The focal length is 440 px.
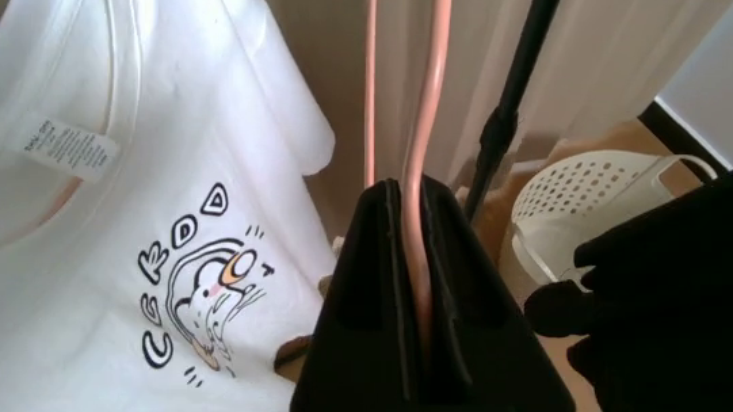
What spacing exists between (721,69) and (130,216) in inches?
57.23

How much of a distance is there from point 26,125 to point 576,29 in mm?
918

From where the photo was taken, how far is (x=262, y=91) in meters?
0.444

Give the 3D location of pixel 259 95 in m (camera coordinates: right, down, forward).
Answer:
(-0.105, -0.109, 0.440)

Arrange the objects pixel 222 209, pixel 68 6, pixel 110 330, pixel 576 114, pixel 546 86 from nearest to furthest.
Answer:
pixel 68 6, pixel 110 330, pixel 222 209, pixel 546 86, pixel 576 114

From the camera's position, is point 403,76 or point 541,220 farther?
point 541,220

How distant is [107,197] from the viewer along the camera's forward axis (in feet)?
0.935

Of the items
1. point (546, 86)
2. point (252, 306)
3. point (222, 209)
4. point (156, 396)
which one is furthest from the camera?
point (546, 86)

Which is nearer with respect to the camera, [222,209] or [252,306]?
[222,209]

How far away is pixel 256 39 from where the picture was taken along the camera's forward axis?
404 millimetres

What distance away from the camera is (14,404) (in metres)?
0.247

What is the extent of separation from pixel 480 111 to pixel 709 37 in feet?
2.463

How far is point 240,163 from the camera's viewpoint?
0.435 m

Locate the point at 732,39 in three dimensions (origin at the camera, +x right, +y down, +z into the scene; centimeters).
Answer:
(93.4, -42.4, 112.5)

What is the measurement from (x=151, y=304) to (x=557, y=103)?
3.423 ft

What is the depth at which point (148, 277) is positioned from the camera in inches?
14.15

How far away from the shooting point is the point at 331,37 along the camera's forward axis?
61.7 centimetres

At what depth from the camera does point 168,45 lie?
1.012ft

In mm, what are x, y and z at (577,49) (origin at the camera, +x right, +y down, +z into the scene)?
(446, -331, 936)

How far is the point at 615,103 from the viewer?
4.229 ft

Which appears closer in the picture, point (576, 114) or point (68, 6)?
point (68, 6)

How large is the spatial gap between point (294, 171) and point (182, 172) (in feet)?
0.736

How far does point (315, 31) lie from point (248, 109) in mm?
238
